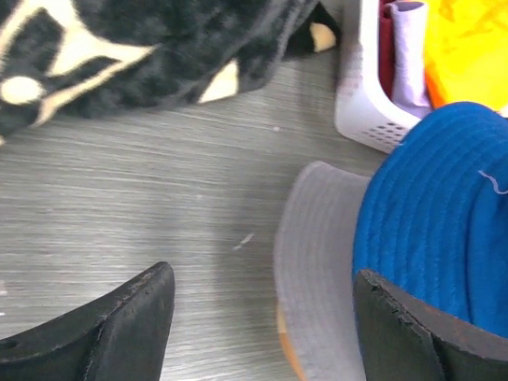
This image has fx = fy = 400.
[request] Quick sanity check: is the blue hat near (502,221) closer than 56 mm to the end effector tips? Yes or no?
[reply] No
